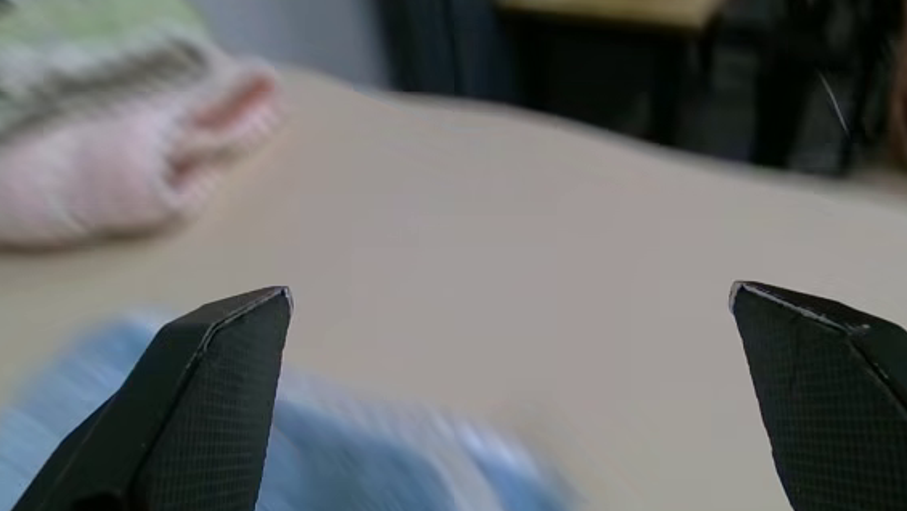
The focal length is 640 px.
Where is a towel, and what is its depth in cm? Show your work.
Pixel: (130, 166)
Edges: (89, 110), (137, 232)
Size in the image = sqrt((137 - 89)^2 + (232 - 110)^2) = 131 px
Actual size ≈ 5.9 cm
Distance = focal length * actual size / size in the image = 640 * 5.9 / 131 = 28.8 cm
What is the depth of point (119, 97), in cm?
28.0
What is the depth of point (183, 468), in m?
0.066
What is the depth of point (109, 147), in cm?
27.8
